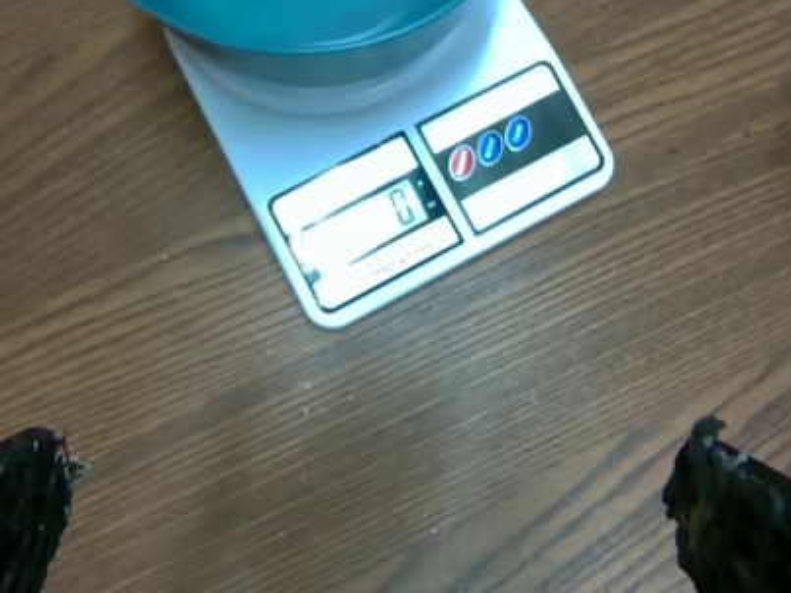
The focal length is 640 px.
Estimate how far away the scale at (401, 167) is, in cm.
28.6
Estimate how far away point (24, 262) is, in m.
0.291
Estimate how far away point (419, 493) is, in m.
0.267
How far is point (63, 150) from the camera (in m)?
0.303
